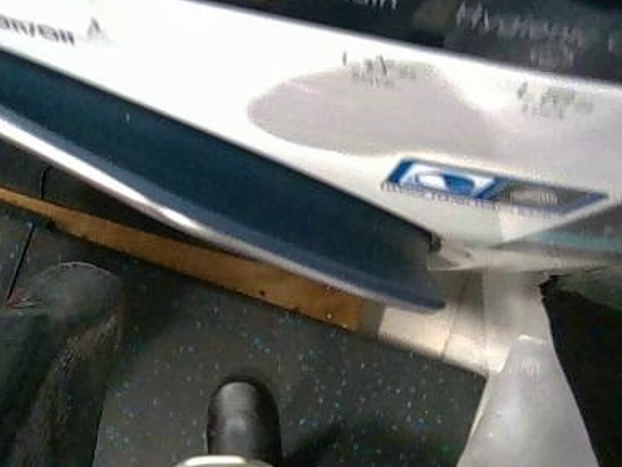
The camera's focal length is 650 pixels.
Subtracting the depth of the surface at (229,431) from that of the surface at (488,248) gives -34.7 cm.
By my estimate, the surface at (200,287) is 63.9 cm from the camera.
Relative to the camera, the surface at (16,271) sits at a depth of 62.5 cm.
